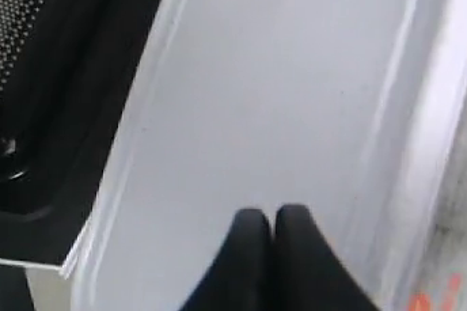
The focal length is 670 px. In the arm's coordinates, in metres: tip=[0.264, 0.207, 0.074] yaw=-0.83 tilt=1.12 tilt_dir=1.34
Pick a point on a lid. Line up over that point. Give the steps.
Lid: pixel (300, 37)
Going straight down, the gripper lands at: (406, 283)
Gap right in the image ≈ -0.018 m
Gap up in the image ≈ 0.064 m
Image right, in the arm's axes = (cos(yaw), sin(yaw)) = (cos(-0.83), sin(-0.83)) = (0.675, -0.738)
Image up, in the arm's axes = (-sin(yaw), cos(yaw)) = (0.738, 0.675)
Move = gap right * image right + gap up * image up = -0.018 * (0.675, -0.738) + 0.064 * (0.738, 0.675) = (0.035, 0.056) m
Goal = tip + move = (0.264, 0.207) + (0.035, 0.056) = (0.299, 0.263) m
Length of the move = sqrt(0.035^2 + 0.056^2) = 0.066 m
Lined up before the move (within 0.02 m)? 0.066 >= 0.02, so no
